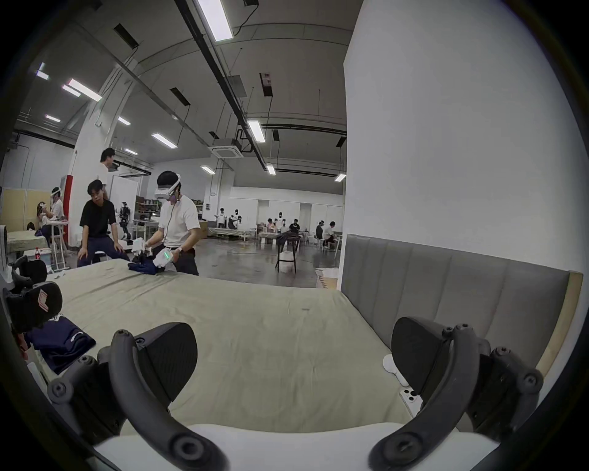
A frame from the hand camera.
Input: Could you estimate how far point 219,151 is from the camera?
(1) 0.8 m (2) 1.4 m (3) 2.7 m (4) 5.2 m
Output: 4
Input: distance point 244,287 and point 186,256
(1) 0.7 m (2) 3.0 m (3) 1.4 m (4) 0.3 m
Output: 1
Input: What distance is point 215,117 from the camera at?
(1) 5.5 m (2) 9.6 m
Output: 1
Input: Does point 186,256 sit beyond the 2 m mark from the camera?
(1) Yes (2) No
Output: 2
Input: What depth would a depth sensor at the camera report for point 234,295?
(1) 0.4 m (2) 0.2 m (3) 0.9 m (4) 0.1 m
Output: 3
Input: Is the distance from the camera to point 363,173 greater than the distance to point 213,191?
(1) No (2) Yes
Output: 1
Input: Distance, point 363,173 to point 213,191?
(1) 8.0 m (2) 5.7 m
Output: 1
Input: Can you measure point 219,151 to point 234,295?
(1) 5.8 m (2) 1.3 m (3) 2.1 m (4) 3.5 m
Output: 1
